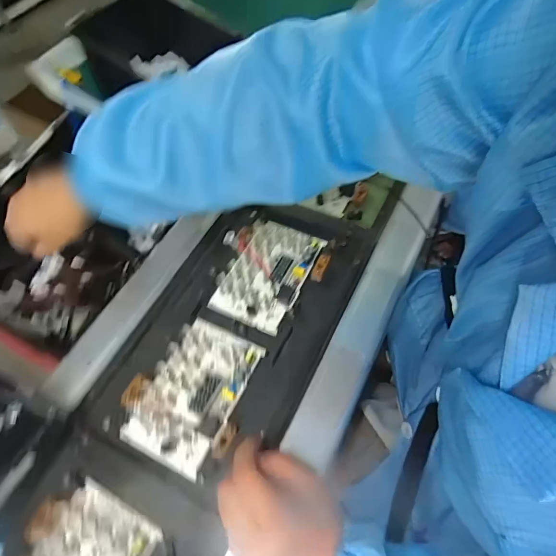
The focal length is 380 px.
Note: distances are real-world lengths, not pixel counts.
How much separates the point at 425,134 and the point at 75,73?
54.1cm

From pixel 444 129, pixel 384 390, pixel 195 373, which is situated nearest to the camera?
pixel 444 129

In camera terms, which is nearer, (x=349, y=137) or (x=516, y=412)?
(x=516, y=412)

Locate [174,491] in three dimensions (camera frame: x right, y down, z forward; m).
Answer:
(-0.094, 0.195, 0.346)

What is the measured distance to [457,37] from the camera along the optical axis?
8.64 inches

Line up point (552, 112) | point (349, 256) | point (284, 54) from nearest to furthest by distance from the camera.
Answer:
1. point (552, 112)
2. point (284, 54)
3. point (349, 256)

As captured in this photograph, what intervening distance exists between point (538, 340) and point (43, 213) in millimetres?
454

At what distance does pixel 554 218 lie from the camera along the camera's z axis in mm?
193

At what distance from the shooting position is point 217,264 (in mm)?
471

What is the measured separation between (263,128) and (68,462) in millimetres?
344

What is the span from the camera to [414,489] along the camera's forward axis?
0.473 meters

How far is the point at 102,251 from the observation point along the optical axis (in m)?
0.535

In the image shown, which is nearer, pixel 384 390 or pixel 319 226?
pixel 319 226

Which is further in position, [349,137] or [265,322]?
[265,322]

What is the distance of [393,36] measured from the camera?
0.792ft

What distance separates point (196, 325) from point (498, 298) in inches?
11.78

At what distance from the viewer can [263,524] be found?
0.257m

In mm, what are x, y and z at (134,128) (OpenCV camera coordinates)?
(-118, -123, 317)

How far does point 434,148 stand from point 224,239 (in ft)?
0.930

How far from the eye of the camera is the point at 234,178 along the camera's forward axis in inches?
13.07

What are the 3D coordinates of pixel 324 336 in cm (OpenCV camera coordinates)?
(5.0, 6.3, 40.3)

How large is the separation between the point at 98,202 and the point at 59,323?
0.258m

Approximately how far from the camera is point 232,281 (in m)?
0.448
